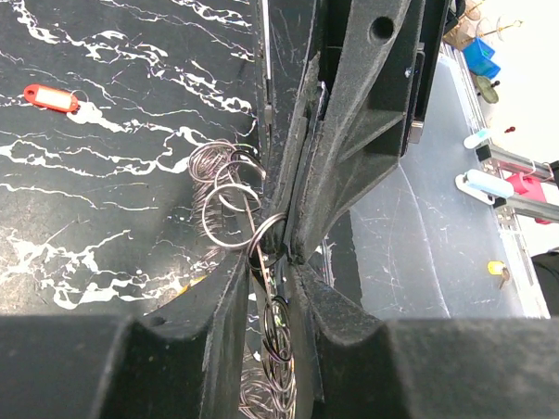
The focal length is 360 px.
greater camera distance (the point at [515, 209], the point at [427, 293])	The point at [515, 209].
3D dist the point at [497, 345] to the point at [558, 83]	268.2 centimetres.
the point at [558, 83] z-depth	208.6 centimetres.
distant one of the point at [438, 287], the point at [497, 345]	The point at [438, 287].
